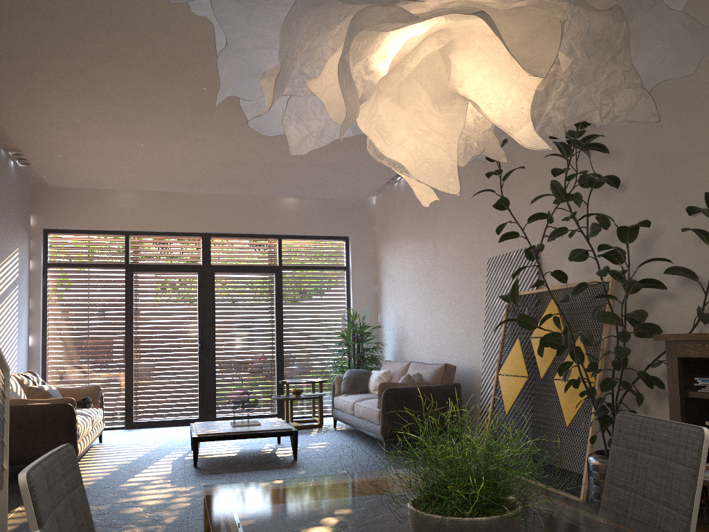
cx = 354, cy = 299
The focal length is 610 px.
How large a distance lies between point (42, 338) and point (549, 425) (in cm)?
698

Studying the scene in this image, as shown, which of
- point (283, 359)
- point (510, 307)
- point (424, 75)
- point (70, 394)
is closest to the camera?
point (424, 75)

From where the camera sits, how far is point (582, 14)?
1.24m

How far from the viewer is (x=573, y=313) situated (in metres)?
5.08

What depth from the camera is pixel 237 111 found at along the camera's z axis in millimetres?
5927

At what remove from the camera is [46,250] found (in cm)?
880

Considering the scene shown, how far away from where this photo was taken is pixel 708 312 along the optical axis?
3.79 metres

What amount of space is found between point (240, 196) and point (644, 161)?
6.49 m

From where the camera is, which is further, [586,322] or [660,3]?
[586,322]

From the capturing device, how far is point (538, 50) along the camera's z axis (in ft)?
3.41

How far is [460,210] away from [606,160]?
2526 millimetres

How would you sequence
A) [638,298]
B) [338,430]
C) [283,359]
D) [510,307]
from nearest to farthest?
1. [638,298]
2. [510,307]
3. [338,430]
4. [283,359]

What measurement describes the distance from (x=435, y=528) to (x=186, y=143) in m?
6.34

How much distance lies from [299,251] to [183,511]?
236 inches

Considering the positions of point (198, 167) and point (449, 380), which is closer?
point (449, 380)

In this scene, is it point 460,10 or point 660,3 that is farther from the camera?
point 660,3

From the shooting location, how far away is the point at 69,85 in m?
5.24

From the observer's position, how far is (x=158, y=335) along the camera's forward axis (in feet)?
30.2

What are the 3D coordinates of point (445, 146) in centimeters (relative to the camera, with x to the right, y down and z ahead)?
(17, -29, 116)

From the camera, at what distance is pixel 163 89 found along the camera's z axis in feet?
17.6

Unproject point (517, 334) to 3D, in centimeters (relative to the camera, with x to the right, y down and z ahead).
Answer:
(150, 32, 564)

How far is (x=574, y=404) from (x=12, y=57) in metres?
5.05

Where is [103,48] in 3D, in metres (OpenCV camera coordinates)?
(-1.89, -1.89, 4.62)
